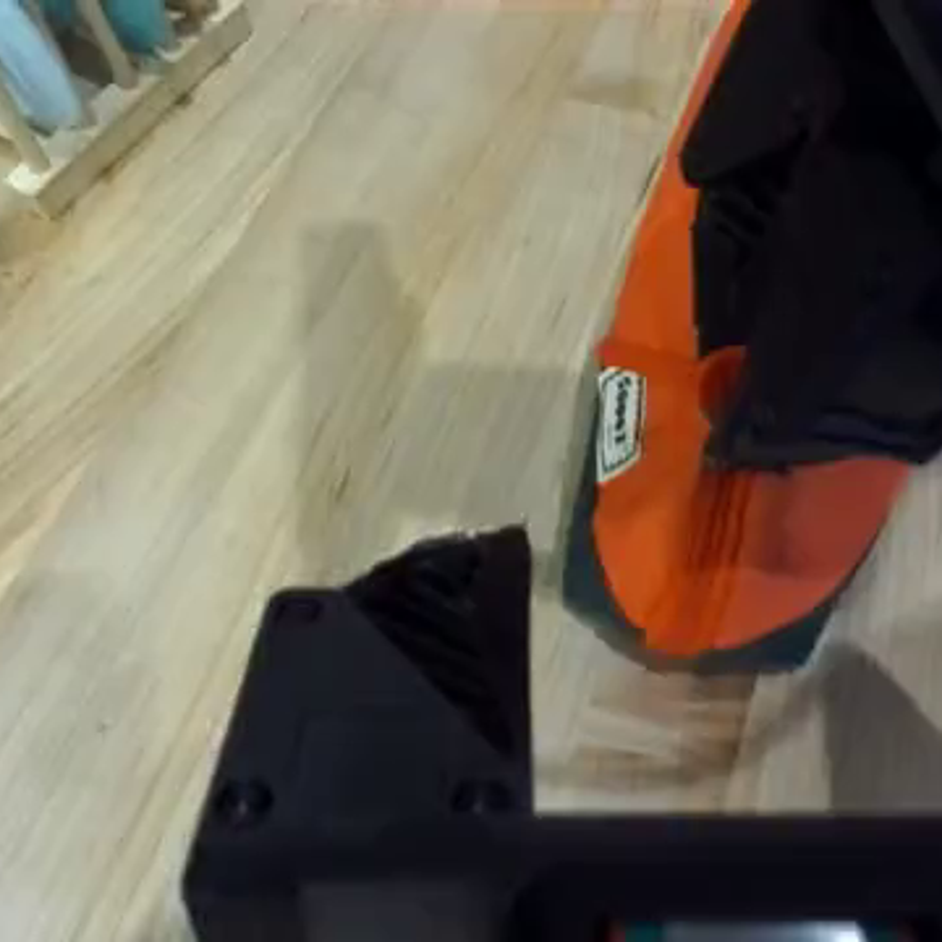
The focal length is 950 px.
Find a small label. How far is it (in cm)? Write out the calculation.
Pixel: (621, 383)
Endpoints: (619, 473), (623, 371)
Size in pixels = √((623 - 619)² + (473 - 371)²) = 102 px
Real size ≈ 2.9 cm
Distance from the camera = focal length · real size / size in pixels = 950 · 2.9 / 102 = 27.0 cm
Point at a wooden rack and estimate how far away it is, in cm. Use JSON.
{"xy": [132, 87], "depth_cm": 37.5}
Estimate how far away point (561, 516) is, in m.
0.31
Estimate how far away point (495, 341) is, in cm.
34.4
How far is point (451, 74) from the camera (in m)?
0.40
